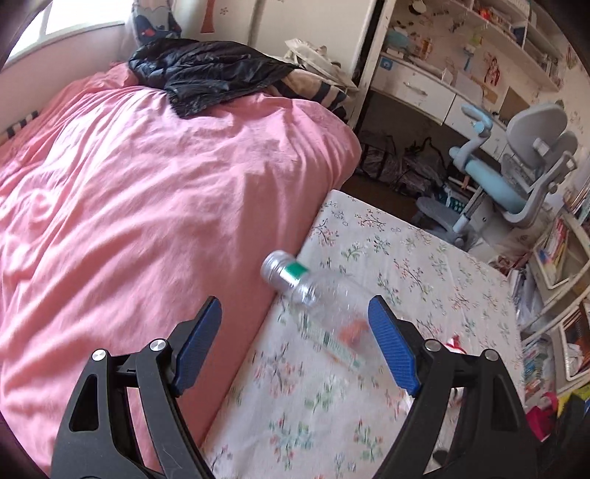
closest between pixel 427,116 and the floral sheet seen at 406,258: The floral sheet seen at 406,258
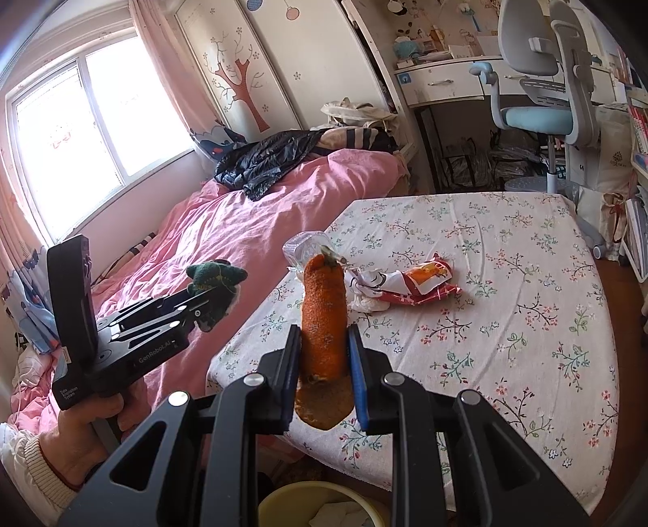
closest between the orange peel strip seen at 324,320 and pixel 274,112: The orange peel strip seen at 324,320
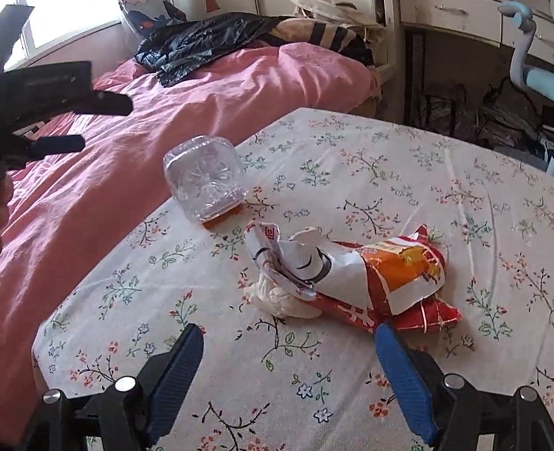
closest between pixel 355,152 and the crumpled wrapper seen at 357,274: The crumpled wrapper seen at 357,274
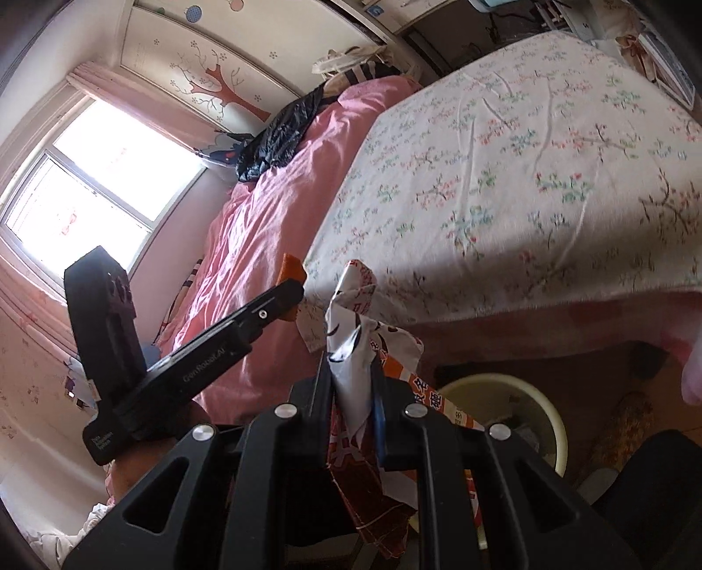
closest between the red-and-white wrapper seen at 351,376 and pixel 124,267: The red-and-white wrapper seen at 351,376
